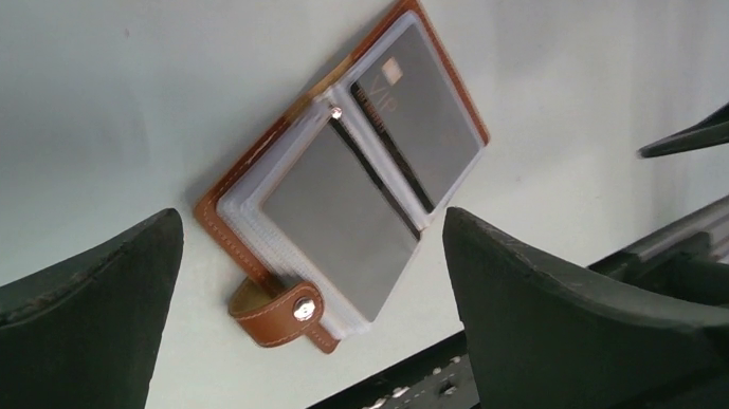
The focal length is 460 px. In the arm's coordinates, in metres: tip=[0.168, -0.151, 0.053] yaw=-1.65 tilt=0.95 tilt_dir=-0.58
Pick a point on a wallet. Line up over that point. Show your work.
Wallet: pixel (319, 210)
Spot straight below the gripper: (264, 204)
Offset right in the picture ≈ 0.026 m
Offset up in the picture ≈ -0.006 m
Picture right, in the arm's axes = (cos(yaw), sin(yaw)) = (cos(-1.65), sin(-1.65)) = (-0.079, -0.997)
Picture up, in the arm's axes = (-sin(yaw), cos(yaw)) = (0.997, -0.079)
Move = offset right × picture right + offset up × picture up = 0.026 × (-0.079, -0.997) + (-0.006) × (0.997, -0.079) = (-0.008, -0.025) m
Goal = tip + move = (0.168, -0.151) + (-0.008, -0.025) = (0.160, -0.176) m
Length of the move = √((-0.008)² + (-0.025)²) = 0.026 m
Lined up before moving (within 0.02 m)? 0.026 ≥ 0.02, so no
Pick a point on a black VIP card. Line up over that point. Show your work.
Black VIP card: pixel (402, 93)
Spot straight below the gripper: (264, 204)
Offset right in the picture ≈ 0.080 m
Offset up in the picture ≈ 0.045 m
Picture right, in the arm's axes = (cos(yaw), sin(yaw)) = (cos(-1.65), sin(-1.65)) = (-0.079, -0.997)
Picture up, in the arm's axes = (-sin(yaw), cos(yaw)) = (0.997, -0.079)
Move = offset right × picture right + offset up × picture up = 0.080 × (-0.079, -0.997) + 0.045 × (0.997, -0.079) = (0.039, -0.083) m
Goal = tip + move = (0.168, -0.151) + (0.039, -0.083) = (0.207, -0.234) m
Length of the move = √(0.039² + (-0.083)²) = 0.092 m
Lined up before moving (within 0.02 m)? 0.092 ≥ 0.02, so no
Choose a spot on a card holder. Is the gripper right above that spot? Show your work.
Card holder: pixel (278, 310)
Spot straight below the gripper: (264, 204)
Offset right in the picture ≈ 0.006 m
Offset up in the picture ≈ -0.045 m
Picture right, in the arm's axes = (cos(yaw), sin(yaw)) = (cos(-1.65), sin(-1.65)) = (-0.079, -0.997)
Picture up, in the arm's axes = (-sin(yaw), cos(yaw)) = (0.997, -0.079)
Move = offset right × picture right + offset up × picture up = 0.006 × (-0.079, -0.997) + (-0.045) × (0.997, -0.079) = (-0.045, -0.002) m
Goal = tip + move = (0.168, -0.151) + (-0.045, -0.002) = (0.123, -0.153) m
Length of the move = √((-0.045)² + (-0.002)²) = 0.045 m
Lined up (within 0.02 m)? 0.045 ≥ 0.02, so no
